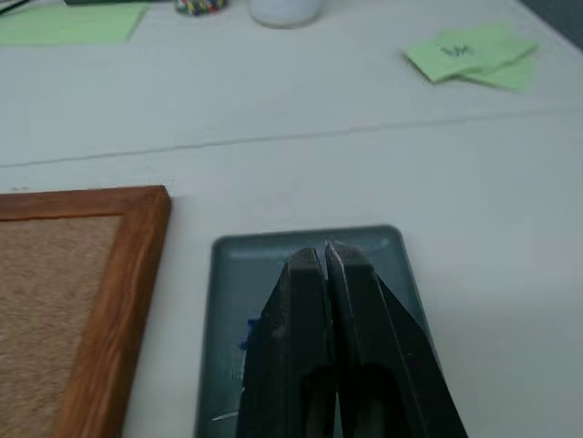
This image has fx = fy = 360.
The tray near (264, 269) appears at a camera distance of 17.1 centimeters.
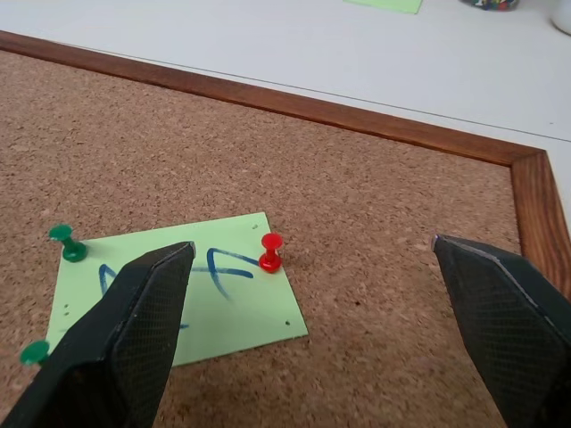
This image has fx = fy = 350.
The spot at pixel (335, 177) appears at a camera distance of 15.3 centimeters.
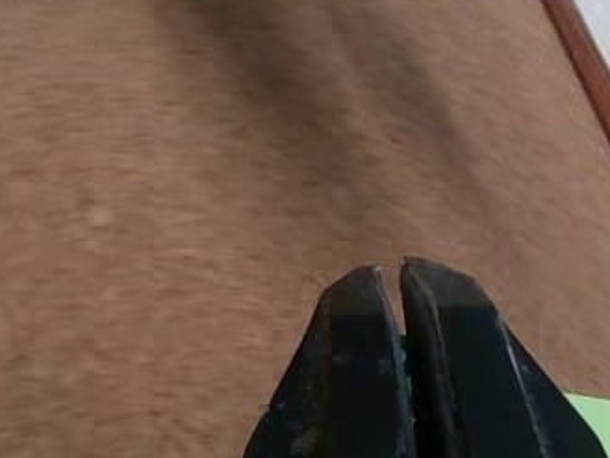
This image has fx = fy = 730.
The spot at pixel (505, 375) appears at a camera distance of 7.2 centimeters.
